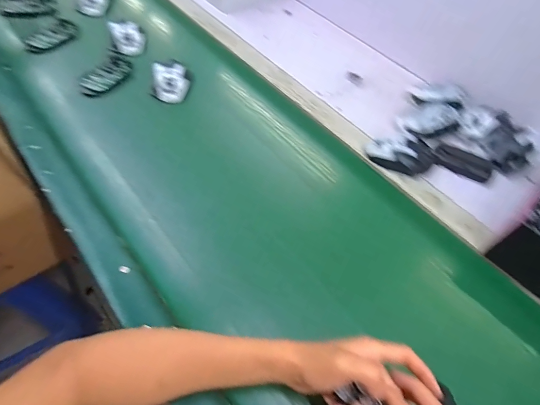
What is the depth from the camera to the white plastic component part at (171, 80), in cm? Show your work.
Opposite edges: (173, 61), (173, 104)
True span across the line of sight ≈ 8.2 cm
Span in the image = 104 − 61 = 43 px
Focal length ≈ 350 px
Depth = focal length × true span ÷ span in the image = 350 × 8.2 ÷ 43 = 66.7 cm
